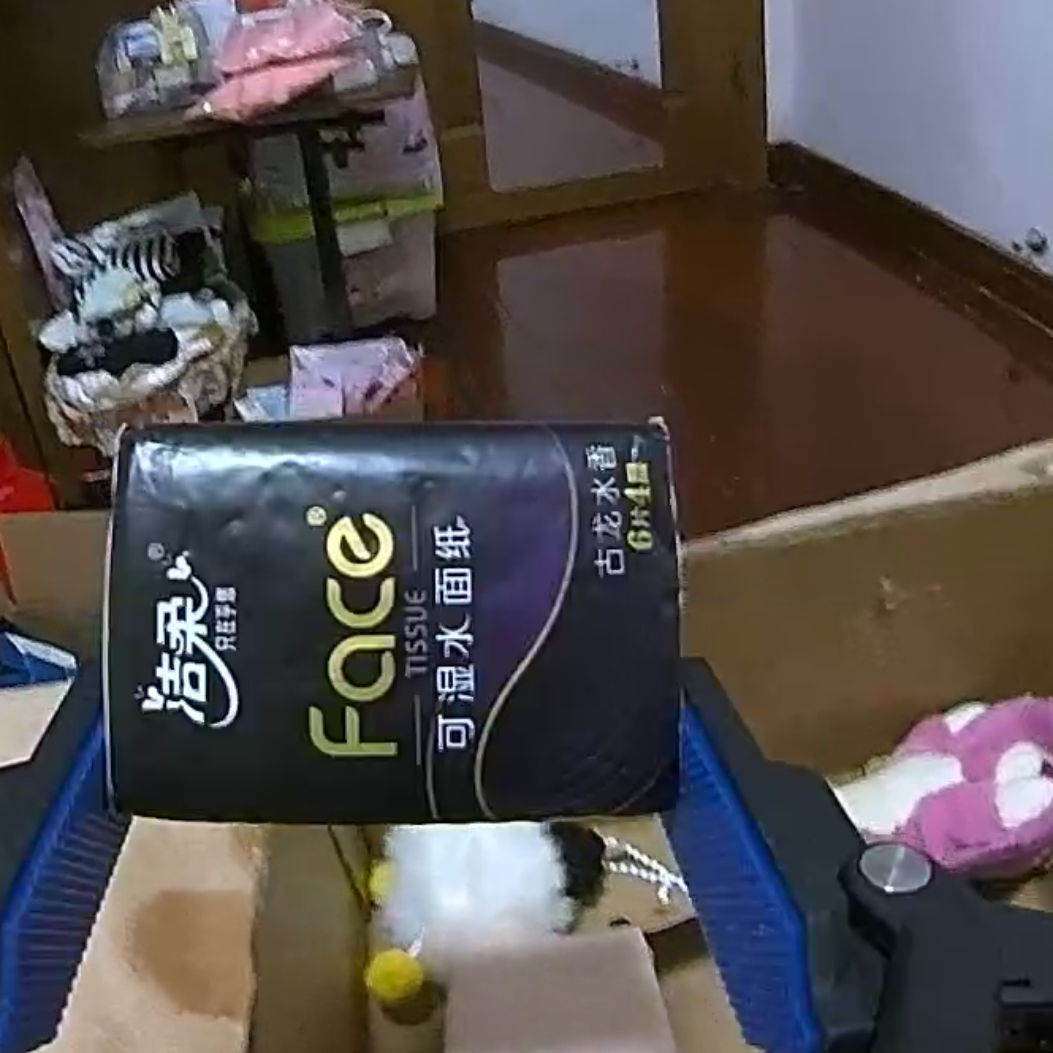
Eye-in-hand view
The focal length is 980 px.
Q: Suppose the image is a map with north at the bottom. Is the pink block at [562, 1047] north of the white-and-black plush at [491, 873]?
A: Yes
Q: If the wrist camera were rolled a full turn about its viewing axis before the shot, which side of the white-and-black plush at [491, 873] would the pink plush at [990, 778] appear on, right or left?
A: Right
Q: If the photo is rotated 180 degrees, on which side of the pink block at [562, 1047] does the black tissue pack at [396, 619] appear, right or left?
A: Right
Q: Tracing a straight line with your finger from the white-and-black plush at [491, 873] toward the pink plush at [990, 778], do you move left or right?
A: Right
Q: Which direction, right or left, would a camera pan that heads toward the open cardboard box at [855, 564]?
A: Right
